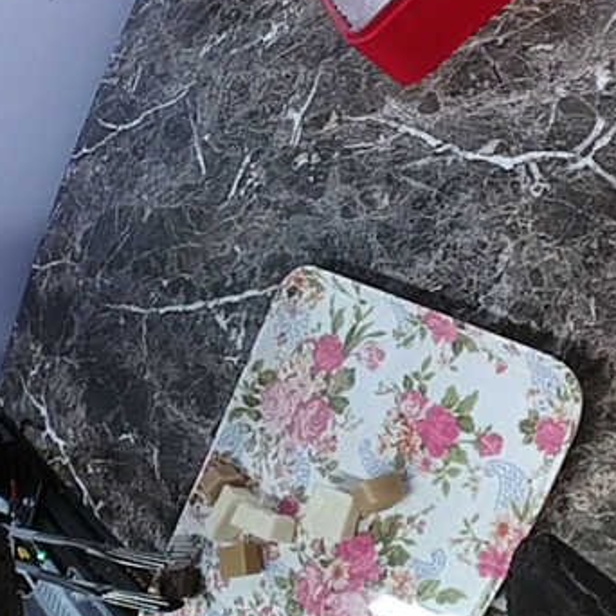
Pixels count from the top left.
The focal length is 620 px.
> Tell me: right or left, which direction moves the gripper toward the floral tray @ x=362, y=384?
Right
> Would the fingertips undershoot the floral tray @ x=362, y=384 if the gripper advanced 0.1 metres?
Yes
